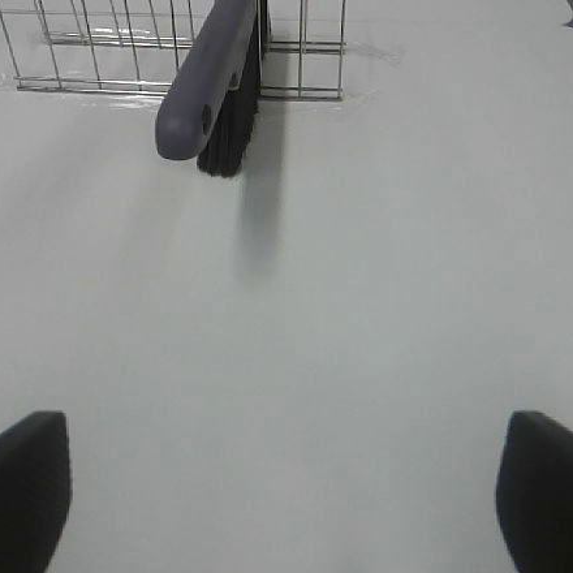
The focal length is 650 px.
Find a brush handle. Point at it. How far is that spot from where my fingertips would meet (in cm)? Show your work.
Where the fingertips would meet: pixel (286, 459), depth: about 12.0 cm
Brush handle: pixel (211, 70), depth: about 39.4 cm
Ahead = object depth - fingertip depth = 39.4 - 12.0 = 27.4 cm
Right of the fingertips: about -4.5 cm
Down from the fingertips: about -16.3 cm
Total distance = sqrt(ahead^2 + right^2 + down^2) = sqrt(27.4^2 + (-4.5)^2 + (-16.3)^2) = 32.2 cm
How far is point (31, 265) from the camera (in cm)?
45.7
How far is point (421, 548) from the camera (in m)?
0.33
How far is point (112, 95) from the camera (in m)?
0.59
